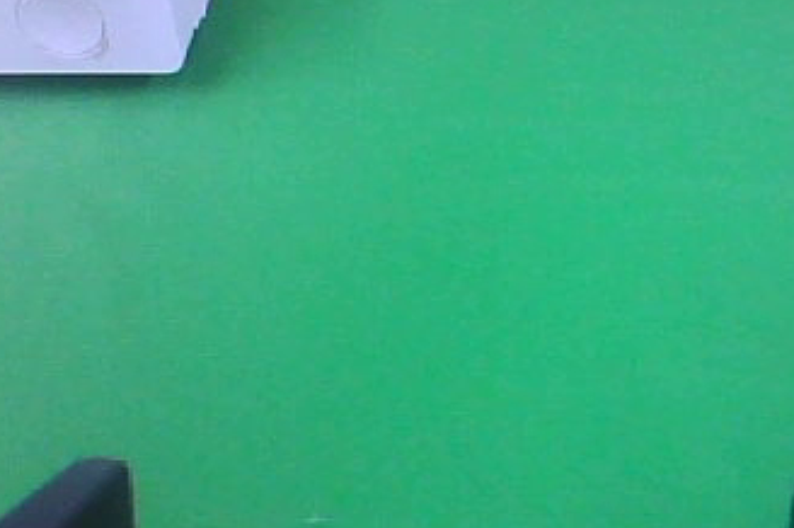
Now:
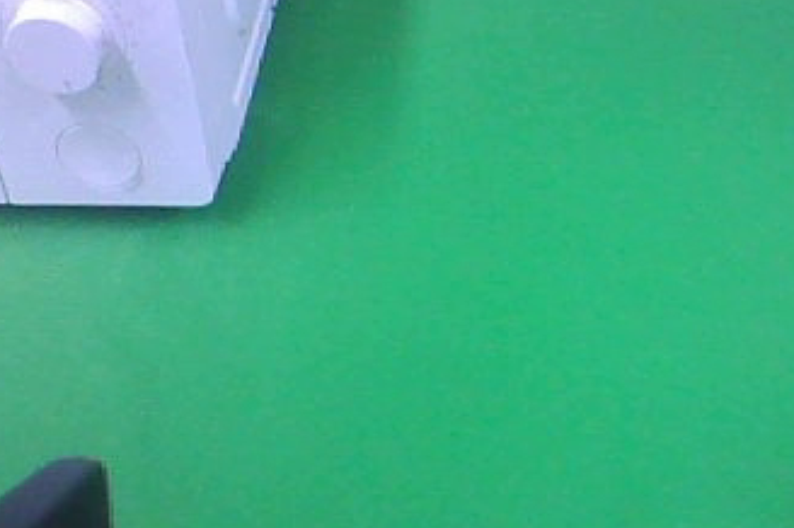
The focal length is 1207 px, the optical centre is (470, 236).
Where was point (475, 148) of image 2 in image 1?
[453, 13]
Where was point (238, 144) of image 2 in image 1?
[206, 11]
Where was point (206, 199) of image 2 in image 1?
[176, 67]
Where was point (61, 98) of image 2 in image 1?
out of view
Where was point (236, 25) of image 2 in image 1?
out of view
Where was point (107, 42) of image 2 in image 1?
out of view
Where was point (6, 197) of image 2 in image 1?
out of view
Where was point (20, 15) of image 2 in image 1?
out of view
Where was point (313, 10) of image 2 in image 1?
out of view
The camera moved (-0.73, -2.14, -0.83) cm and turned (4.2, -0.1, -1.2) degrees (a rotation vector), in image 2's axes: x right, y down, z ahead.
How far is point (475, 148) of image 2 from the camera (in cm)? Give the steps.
In image 1: (453, 13)
Lens distortion: small
With the camera's turn undone = (453, 13) rotated by (-4.2, 0.1, 1.2) degrees = (459, 103)
Shift in y = 103 - 148 = -45 px
Pixels from centre = 103 - 236 = -133 px
Depth = (focal length · move down - pixels from centre · move ahead) / shift = (1207 · (-2.14) - (-133) · (-0.83)) / (-45) = (-2582.98 - 110.39) / (-45) = -2693.37 / (-45) = 59.9 cm
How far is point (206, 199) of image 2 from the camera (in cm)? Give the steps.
In image 1: (176, 67)
Lens distortion: small
With the camera's turn undone = (176, 67) rotated by (-4.2, 0.1, 1.2) degrees = (183, 150)
Shift in y = 150 - 199 = -49 px
Pixels from centre = 150 - 236 = -86 px
Depth = (focal length · move down - pixels from centre · move ahead) / shift = (1207 · (-2.14) - (-86) · (-0.83)) / (-49) = (-2582.98 - 71.38) / (-49) = -2654.36 / (-49) = 54.2 cm
